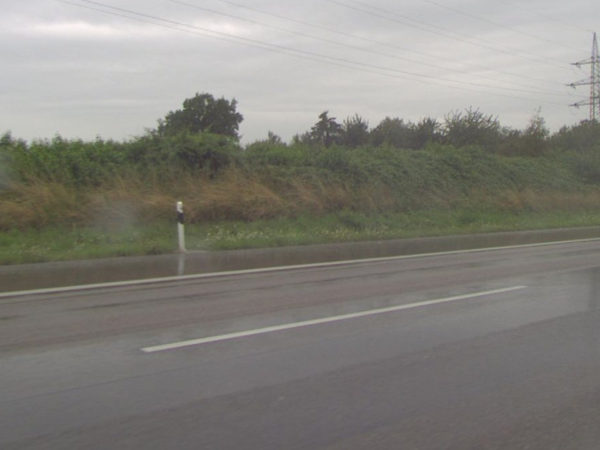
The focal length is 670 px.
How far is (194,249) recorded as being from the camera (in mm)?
14933

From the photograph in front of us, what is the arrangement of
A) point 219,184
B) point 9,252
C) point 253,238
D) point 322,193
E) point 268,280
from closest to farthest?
point 268,280 < point 9,252 < point 253,238 < point 219,184 < point 322,193

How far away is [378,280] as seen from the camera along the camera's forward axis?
9.90 m

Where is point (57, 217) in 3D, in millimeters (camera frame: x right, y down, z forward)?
(-5843, -185, 16402)

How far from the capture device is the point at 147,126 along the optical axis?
68.7 feet

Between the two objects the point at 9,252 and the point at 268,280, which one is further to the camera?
the point at 9,252

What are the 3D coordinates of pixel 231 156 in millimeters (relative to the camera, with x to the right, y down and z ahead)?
(-2297, -2206, 22358)

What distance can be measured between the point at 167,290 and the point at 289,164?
1483cm

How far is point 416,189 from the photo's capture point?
82.2 ft

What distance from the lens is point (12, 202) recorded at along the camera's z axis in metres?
15.8

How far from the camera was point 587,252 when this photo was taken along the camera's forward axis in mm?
13891

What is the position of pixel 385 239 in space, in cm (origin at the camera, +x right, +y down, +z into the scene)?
(243, 39, 1888)

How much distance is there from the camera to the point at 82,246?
14.9 metres

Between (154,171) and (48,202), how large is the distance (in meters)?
3.76

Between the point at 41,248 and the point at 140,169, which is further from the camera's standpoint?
the point at 140,169

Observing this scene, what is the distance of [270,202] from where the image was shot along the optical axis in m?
20.4

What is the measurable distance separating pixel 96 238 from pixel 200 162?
6152 mm

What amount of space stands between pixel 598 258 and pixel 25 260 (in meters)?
10.9

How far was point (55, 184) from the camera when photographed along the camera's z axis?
1724cm

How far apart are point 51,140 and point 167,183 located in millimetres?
3734

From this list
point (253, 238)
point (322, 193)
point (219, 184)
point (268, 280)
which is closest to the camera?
point (268, 280)

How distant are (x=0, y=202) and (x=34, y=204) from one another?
87 cm

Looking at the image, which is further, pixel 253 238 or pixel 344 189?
pixel 344 189
